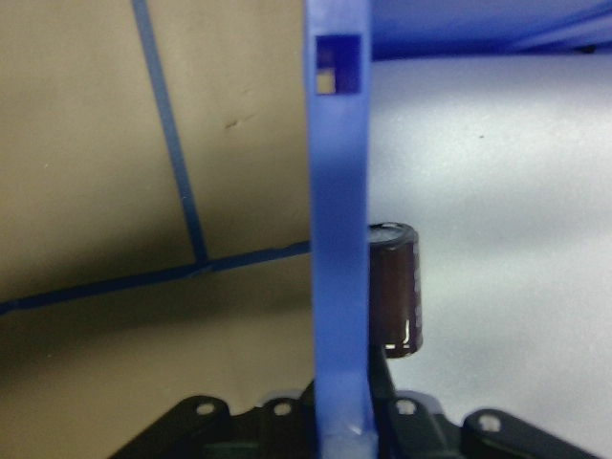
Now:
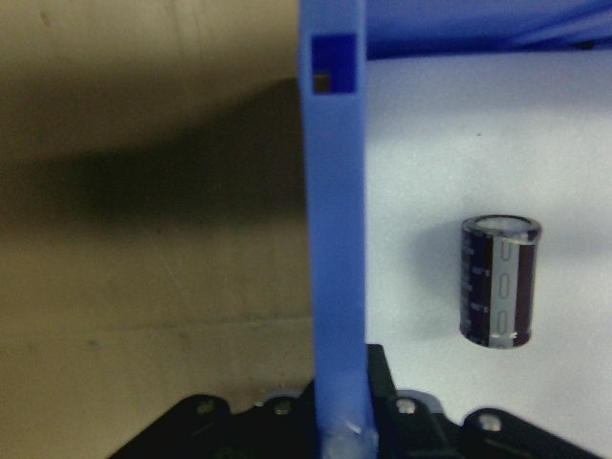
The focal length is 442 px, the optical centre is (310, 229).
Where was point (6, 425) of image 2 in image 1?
out of view
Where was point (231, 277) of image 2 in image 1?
hidden
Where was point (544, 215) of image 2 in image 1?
out of view
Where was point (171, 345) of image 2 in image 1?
out of view
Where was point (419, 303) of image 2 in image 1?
out of view
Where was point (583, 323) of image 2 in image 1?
out of view
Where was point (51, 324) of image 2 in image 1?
out of view
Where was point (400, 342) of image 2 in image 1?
out of view
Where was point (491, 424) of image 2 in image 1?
on the gripper
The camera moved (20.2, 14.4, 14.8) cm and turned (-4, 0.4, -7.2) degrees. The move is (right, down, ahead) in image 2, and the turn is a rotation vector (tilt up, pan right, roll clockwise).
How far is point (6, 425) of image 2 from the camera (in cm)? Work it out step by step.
In image 1: out of view, so can't triangulate
Estimated depth ≈ 29.0 cm
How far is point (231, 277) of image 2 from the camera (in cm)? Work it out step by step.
In image 1: hidden, so can't triangulate
Estimated depth ≈ 26.2 cm
